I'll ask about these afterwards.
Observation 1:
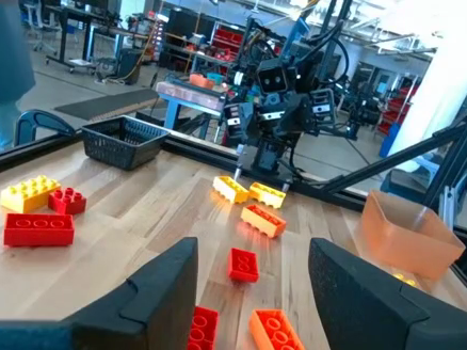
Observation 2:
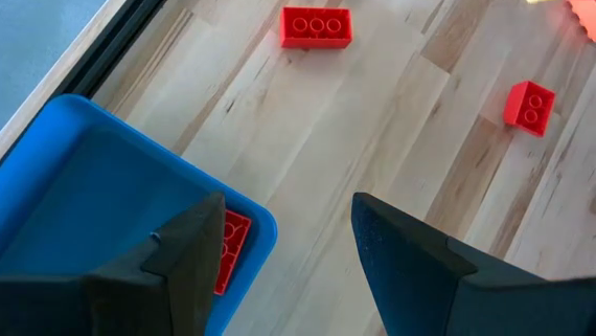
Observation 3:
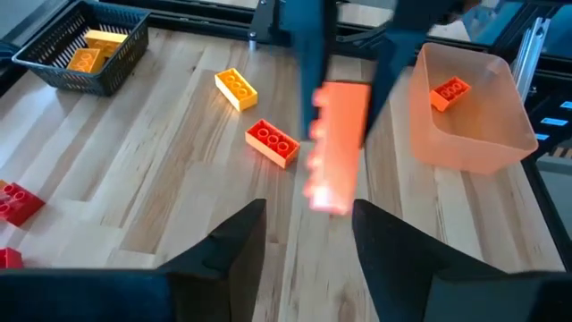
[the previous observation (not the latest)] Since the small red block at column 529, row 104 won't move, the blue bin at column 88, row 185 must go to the right in the image to meet it.
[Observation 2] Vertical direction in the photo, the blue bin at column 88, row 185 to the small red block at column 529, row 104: up.
